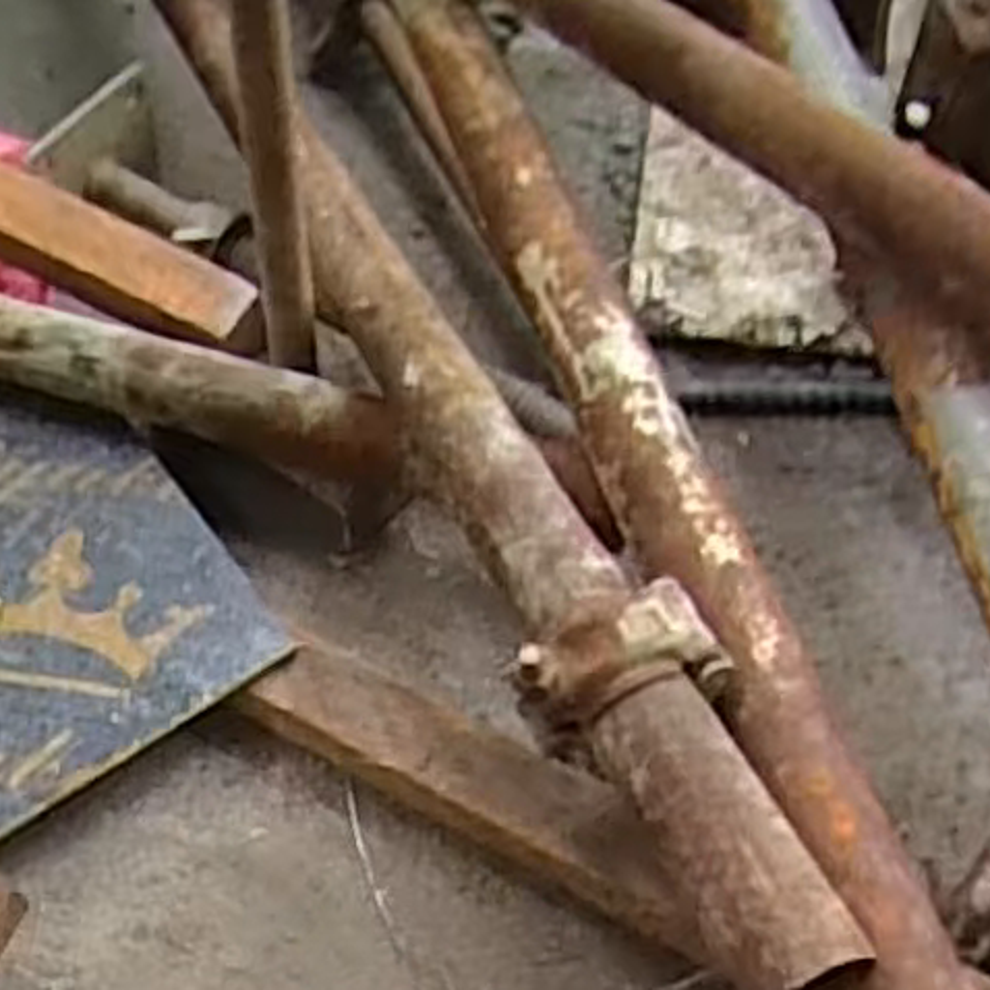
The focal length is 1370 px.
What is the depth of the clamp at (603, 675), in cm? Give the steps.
Edges: (517, 706), (708, 624)
Physical size: about 8.6 cm
Size in pixels = sqrt((708 - 517)^2 + (706 - 624)^2) = 208 px
Depth = focal length * physical size / size in pixels = 1370 * 8.6 / 208 = 56.6 cm
